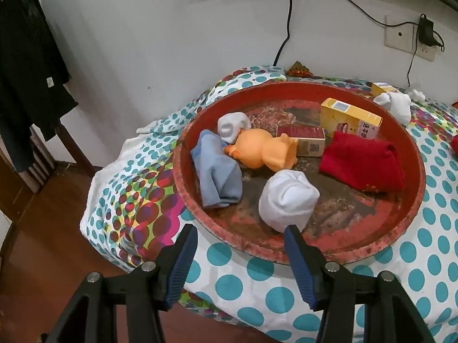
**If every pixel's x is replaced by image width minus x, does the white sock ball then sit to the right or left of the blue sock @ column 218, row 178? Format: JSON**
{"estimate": "left"}

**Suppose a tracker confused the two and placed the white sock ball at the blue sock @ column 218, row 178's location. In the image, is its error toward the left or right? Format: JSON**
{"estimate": "left"}

